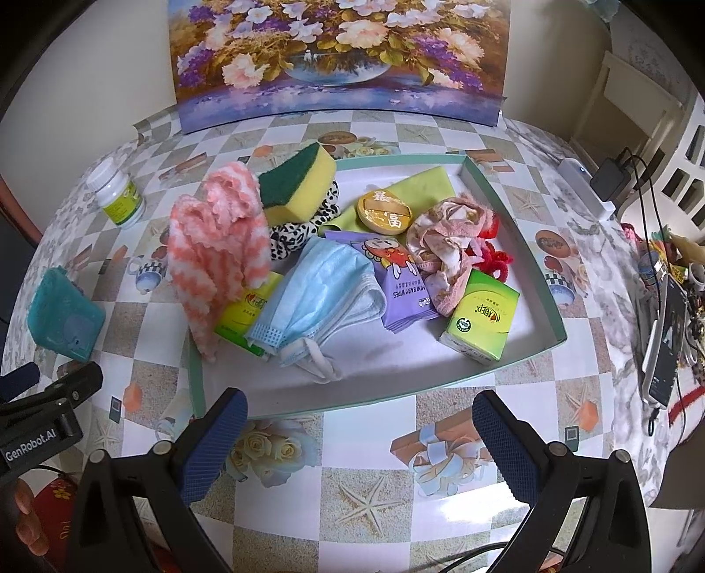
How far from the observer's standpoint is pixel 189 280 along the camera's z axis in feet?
0.53

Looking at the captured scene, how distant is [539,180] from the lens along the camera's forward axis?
0.29m

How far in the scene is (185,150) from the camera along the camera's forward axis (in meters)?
0.34

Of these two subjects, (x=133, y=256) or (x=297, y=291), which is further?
(x=133, y=256)

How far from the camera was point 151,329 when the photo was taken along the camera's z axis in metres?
0.21

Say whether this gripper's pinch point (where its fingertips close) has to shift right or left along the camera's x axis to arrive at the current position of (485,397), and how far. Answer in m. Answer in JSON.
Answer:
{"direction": "right", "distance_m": 0.048}

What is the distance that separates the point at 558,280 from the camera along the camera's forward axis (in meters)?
0.23

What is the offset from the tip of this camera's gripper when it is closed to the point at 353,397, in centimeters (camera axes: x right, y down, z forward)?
(-0.4, 2.6, 5.7)

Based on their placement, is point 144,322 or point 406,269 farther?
point 144,322

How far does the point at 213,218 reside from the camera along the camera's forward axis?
161 mm

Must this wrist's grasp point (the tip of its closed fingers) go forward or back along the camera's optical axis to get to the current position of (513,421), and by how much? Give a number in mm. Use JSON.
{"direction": "back", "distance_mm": 53}

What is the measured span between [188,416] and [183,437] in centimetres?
14.7

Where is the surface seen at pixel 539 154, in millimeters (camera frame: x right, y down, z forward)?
(309, -265, 326)

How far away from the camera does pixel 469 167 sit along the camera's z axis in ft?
0.85

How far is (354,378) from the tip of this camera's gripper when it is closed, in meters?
0.06

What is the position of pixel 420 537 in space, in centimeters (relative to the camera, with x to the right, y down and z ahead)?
(4.7, 16.7, 14.3)

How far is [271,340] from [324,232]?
0.09 metres

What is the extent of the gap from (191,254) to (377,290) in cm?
13.6

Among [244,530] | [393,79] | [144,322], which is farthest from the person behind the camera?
[393,79]

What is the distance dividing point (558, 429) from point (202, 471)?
251mm

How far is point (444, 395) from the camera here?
18.8 cm

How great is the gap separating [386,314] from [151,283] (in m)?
0.25

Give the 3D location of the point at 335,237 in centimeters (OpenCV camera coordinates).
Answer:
(-1.6, -5.5, 19.9)

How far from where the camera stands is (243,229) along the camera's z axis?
0.18 m

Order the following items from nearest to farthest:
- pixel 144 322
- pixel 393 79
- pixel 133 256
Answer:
pixel 144 322 → pixel 133 256 → pixel 393 79

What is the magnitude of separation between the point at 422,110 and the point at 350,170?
230 mm
